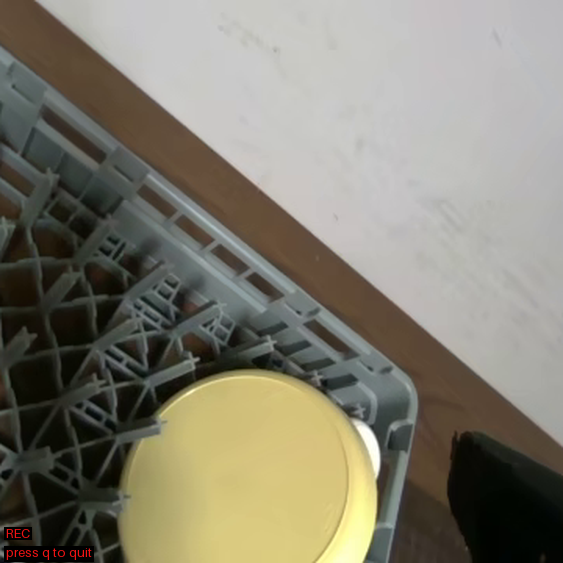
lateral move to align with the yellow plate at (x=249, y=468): right by 23 mm
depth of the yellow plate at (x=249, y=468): 343 mm
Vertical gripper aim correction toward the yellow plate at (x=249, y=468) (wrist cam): down
